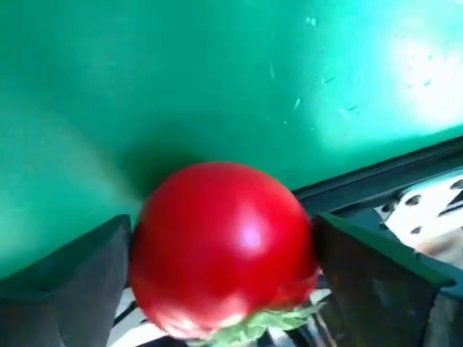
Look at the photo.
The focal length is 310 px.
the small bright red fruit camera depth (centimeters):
9
